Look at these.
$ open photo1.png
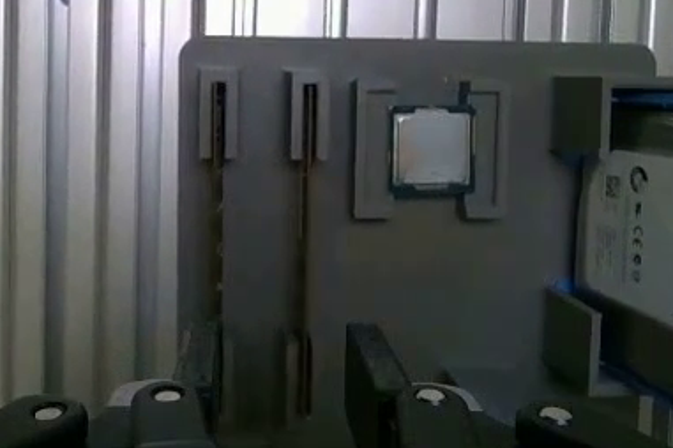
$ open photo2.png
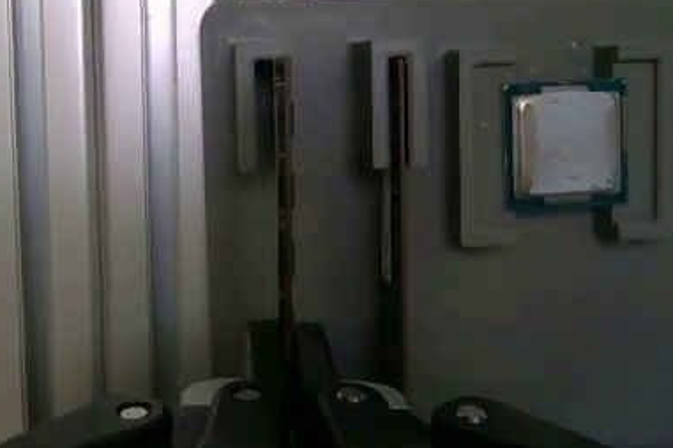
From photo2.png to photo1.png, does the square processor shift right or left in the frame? left
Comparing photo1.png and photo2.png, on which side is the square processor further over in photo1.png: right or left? left
